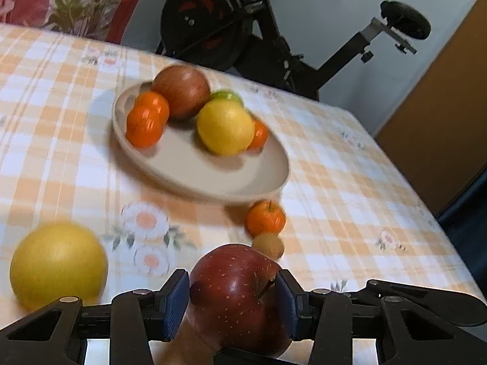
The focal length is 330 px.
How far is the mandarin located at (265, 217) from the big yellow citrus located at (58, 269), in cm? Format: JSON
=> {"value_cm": 18.1}
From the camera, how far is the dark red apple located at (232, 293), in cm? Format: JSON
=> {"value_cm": 14.6}
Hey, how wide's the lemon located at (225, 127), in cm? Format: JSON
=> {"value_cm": 5.7}
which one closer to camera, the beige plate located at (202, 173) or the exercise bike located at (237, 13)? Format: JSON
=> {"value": "beige plate"}
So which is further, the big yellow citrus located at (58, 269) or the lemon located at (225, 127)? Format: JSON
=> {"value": "lemon"}
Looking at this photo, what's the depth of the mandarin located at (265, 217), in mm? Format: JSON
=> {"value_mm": 286}
